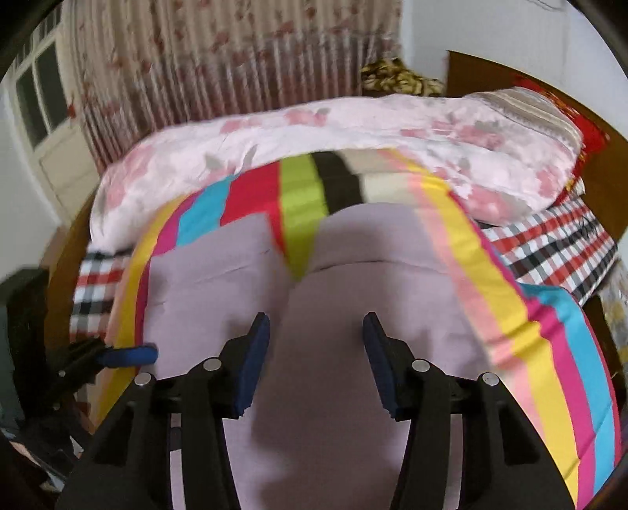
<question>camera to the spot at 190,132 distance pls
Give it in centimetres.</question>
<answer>About 57 centimetres from the camera.</answer>
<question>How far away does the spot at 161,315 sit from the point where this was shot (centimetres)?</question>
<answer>Roughly 17 centimetres.</answer>
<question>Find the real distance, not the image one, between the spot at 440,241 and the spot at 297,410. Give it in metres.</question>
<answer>My estimate is 0.18 metres.</answer>
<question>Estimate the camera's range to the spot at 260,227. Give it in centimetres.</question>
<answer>Roughly 21 centimetres.</answer>
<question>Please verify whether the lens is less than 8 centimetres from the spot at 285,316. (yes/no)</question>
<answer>no</answer>
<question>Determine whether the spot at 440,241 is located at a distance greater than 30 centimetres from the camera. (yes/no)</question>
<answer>no</answer>
